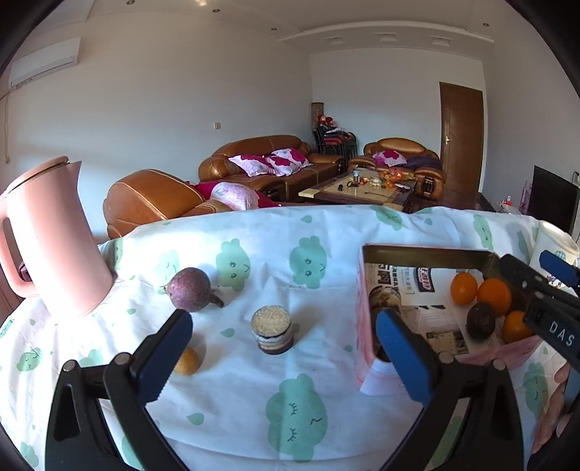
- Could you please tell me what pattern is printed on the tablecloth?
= Green cactus shapes
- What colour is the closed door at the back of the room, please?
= The door is brown.
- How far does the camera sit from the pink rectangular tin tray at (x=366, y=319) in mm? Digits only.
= 145
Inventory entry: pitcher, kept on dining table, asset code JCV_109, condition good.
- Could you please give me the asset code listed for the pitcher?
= JCV_109
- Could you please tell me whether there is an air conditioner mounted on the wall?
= Yes, there is an air conditioner on the wall at the upper left.
